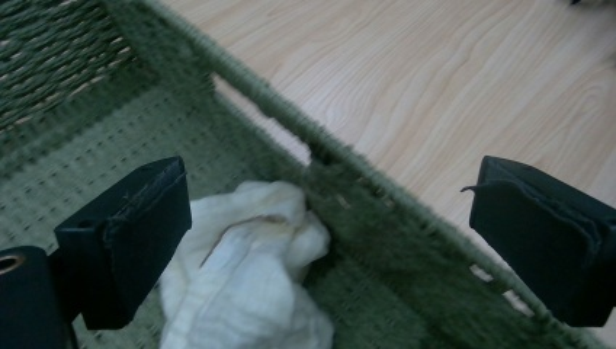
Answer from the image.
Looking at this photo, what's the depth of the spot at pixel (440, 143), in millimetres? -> The camera sees the spot at pixel (440, 143) at a depth of 270 mm.
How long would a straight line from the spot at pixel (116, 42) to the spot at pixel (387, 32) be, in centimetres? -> Taking depth into account, the spot at pixel (116, 42) and the spot at pixel (387, 32) are 26.0 cm apart.
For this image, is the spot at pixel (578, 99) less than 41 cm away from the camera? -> yes
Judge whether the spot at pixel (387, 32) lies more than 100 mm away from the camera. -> yes
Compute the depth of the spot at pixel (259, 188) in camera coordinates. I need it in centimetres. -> The spot at pixel (259, 188) has a depth from the camera of 19.4 cm.
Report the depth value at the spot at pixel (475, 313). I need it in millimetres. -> Along the camera's viewing axis, the spot at pixel (475, 313) is 138 mm out.
